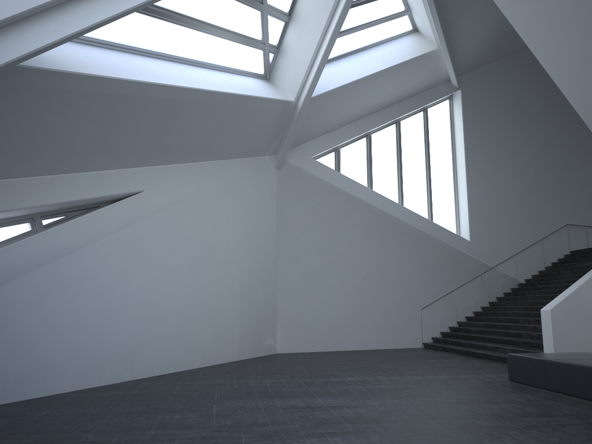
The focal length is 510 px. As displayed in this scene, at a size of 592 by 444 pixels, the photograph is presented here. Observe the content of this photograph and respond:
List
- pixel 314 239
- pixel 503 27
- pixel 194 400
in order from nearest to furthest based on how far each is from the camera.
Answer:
pixel 194 400 < pixel 314 239 < pixel 503 27

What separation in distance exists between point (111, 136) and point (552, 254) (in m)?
17.7

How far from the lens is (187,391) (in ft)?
26.7

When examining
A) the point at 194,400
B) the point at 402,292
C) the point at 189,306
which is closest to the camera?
the point at 194,400

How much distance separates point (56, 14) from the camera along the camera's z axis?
635 cm

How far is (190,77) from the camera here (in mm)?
10443

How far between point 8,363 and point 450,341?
12.6 metres

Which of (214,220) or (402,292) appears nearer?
(214,220)

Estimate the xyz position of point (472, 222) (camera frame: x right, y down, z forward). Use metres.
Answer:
(6.48, 0.01, 18.87)

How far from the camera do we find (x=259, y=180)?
582 inches

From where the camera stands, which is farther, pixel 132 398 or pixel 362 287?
pixel 362 287

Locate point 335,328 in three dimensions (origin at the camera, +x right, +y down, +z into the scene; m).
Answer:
(1.21, 3.30, 15.93)

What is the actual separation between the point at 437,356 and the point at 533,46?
8177 millimetres

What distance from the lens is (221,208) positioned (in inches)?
503

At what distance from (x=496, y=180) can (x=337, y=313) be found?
862 centimetres

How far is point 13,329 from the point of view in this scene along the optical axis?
7.34m

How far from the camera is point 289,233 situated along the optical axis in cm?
1579

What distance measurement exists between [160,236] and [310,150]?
24.0 feet

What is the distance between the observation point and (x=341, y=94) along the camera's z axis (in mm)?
15590

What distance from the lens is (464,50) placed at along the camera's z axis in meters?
18.3

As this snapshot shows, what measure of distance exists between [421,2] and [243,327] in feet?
33.9

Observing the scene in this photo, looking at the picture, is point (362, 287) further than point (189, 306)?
Yes

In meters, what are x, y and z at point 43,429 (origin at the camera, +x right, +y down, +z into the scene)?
(-2.77, 2.27, 5.62)
